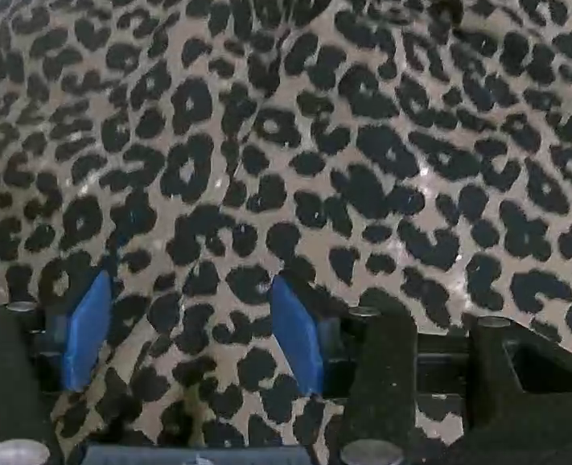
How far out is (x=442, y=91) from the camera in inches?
10.86

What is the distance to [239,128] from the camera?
26.7cm

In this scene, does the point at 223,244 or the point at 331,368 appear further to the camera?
the point at 223,244

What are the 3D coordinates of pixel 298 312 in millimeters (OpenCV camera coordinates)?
(2, 14, 105)

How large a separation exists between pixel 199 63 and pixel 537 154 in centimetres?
16.8

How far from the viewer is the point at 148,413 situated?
226 millimetres

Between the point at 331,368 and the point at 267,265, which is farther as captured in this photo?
the point at 267,265

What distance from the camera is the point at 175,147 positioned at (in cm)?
26.6

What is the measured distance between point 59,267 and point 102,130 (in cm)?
6.9

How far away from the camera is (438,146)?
0.261 metres

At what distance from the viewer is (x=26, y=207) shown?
10.36 inches

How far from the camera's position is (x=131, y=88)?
0.912ft

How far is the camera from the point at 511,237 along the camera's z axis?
25.0 cm

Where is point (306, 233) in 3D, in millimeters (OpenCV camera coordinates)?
(8, 1, 249)

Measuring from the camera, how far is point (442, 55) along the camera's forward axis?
0.917 feet

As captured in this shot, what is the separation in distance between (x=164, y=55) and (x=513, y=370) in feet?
0.806

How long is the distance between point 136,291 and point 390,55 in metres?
0.157

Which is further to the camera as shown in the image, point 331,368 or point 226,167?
point 226,167

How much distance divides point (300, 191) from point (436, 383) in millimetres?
170

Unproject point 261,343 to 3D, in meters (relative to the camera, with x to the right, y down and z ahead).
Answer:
(-0.009, 0.044, 0.237)
